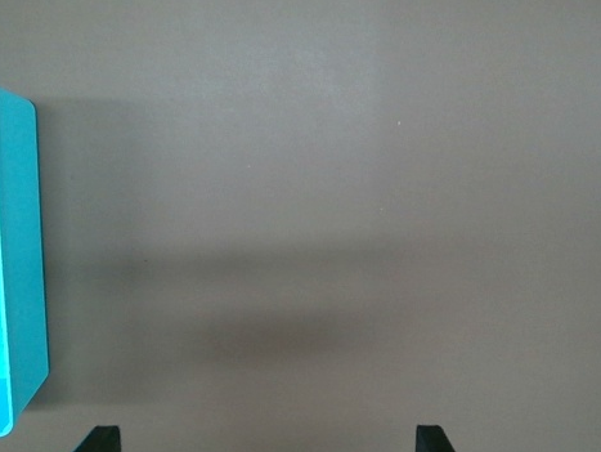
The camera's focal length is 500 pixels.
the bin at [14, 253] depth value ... 45.8 centimeters.
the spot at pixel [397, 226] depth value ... 55.2 centimeters.
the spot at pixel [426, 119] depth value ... 53.7 centimeters.
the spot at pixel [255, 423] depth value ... 57.5 centimeters.
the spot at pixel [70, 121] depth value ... 51.3 centimeters.
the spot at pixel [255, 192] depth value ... 53.6 centimeters.
